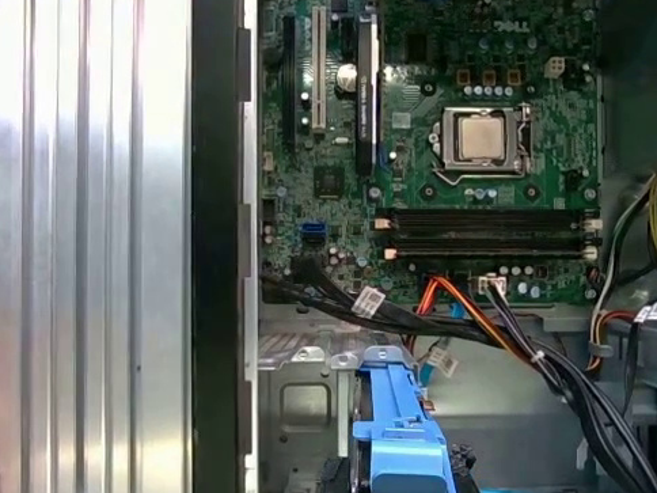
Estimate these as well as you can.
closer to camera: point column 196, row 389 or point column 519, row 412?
Should be point column 196, row 389.
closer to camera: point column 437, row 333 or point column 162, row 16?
Should be point column 437, row 333.
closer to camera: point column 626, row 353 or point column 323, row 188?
Should be point column 626, row 353.
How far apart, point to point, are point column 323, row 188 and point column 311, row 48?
Estimated: 9.9cm.
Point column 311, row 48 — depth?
Close to 38.7cm.
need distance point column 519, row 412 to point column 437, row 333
Just about 12.6cm.
